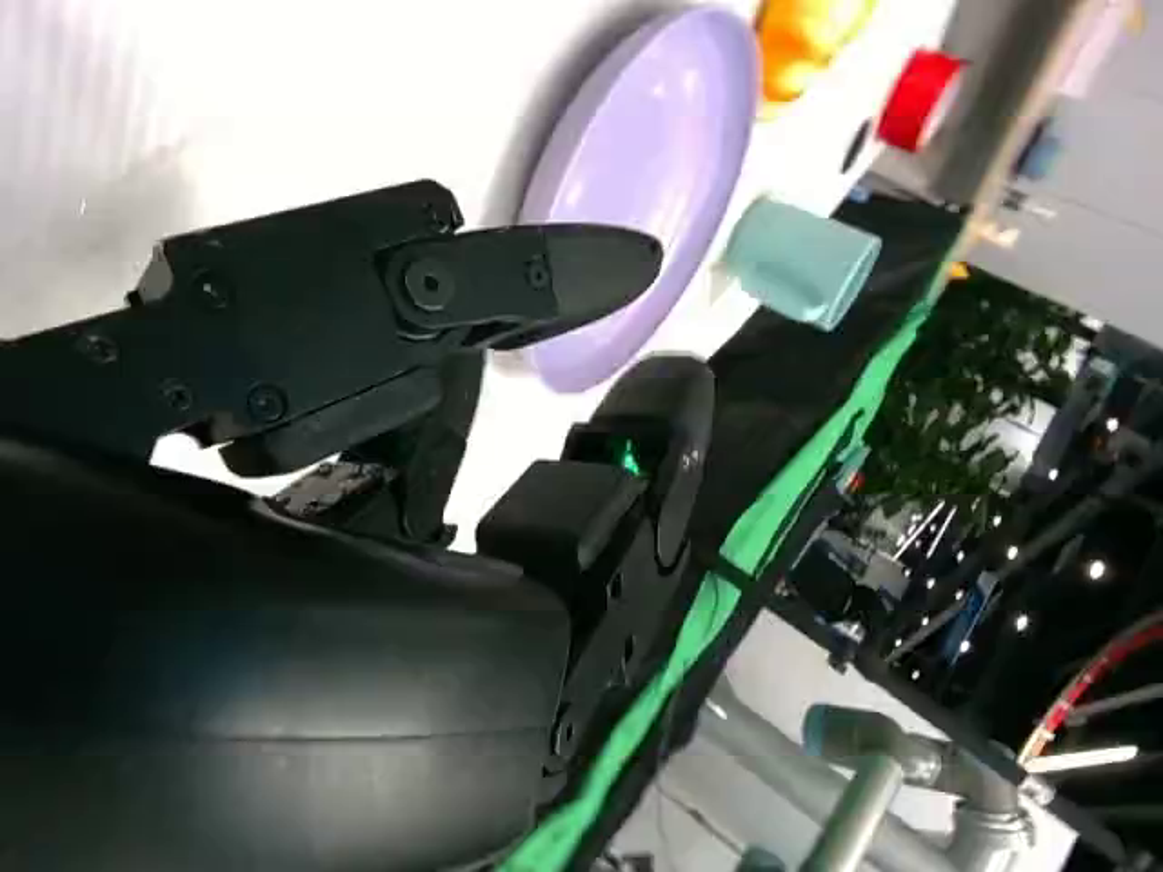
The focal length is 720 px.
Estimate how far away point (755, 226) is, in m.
0.545
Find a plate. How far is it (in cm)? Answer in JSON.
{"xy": [636, 182], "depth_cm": 37.3}
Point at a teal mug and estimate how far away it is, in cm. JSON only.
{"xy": [791, 260], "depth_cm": 53.0}
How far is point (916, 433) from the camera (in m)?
4.072
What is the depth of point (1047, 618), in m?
4.434
